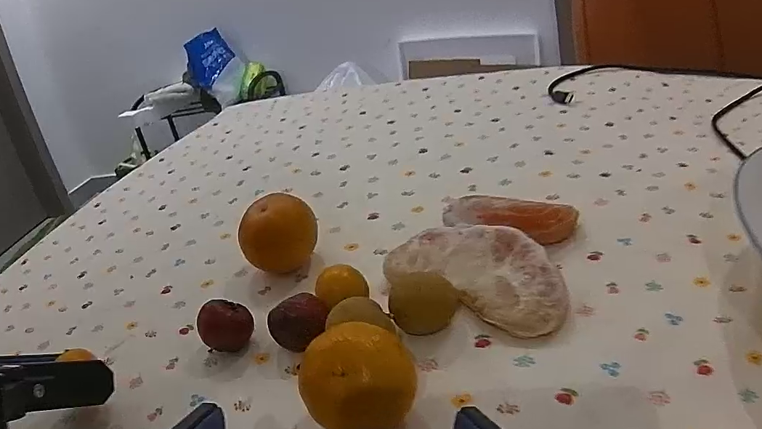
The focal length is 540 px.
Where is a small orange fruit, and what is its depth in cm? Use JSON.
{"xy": [279, 226], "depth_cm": 26.5}
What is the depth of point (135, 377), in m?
0.242
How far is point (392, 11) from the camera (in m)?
1.613
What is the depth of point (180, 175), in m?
0.454
